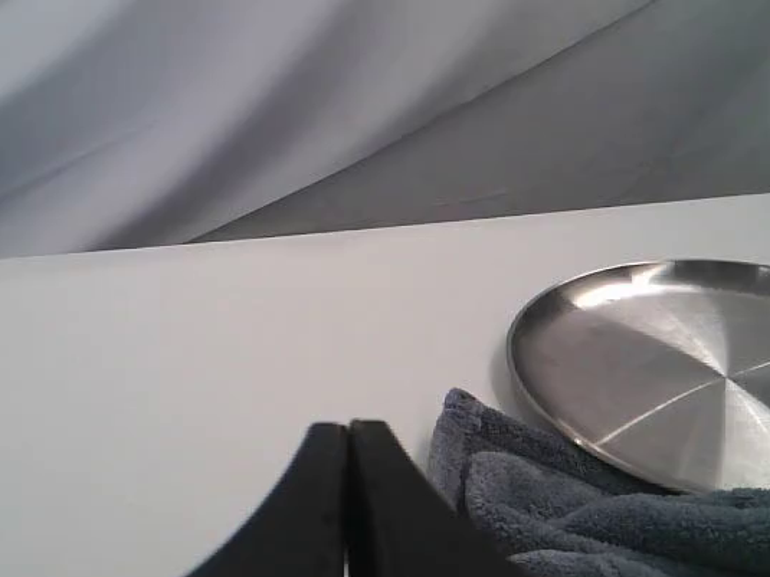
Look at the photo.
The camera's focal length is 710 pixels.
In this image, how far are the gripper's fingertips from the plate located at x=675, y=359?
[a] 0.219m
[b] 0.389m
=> b
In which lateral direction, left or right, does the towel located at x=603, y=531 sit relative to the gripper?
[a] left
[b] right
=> b
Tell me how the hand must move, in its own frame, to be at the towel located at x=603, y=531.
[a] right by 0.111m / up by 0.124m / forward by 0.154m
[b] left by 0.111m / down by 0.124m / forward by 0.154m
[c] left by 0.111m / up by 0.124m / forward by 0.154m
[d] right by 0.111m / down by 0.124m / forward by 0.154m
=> d
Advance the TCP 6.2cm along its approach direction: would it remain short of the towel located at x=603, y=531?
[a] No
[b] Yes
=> b
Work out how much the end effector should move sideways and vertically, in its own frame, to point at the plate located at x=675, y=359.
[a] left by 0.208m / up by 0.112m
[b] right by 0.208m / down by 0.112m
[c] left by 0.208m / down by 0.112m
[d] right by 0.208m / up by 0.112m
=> b
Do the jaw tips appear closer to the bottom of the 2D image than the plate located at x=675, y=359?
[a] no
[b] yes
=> b
